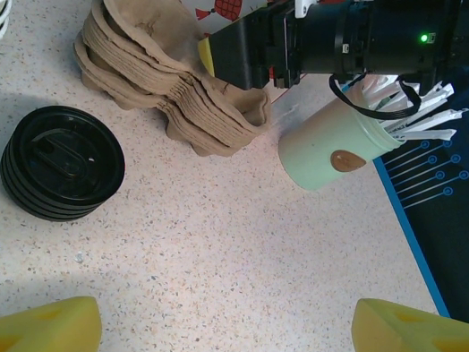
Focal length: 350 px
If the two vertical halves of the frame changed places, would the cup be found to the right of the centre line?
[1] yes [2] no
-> 2
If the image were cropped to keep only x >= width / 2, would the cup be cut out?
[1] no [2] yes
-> 1
